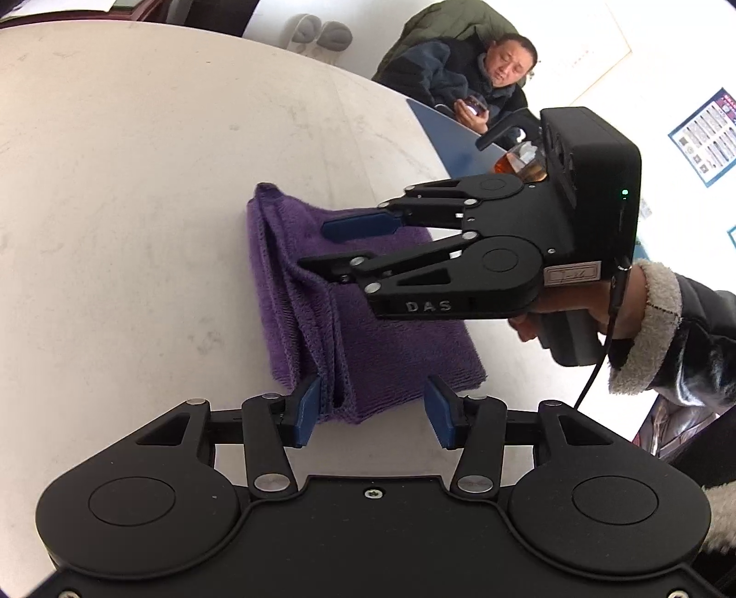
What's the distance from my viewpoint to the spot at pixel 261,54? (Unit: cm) 36.3 cm
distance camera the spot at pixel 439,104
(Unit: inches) 42.1 in
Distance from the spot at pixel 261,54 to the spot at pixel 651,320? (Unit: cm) 51.7 cm
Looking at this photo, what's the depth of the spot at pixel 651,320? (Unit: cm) 16.2 cm
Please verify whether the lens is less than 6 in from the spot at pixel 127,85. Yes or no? no
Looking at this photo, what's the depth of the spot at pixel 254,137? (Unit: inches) 11.0 in
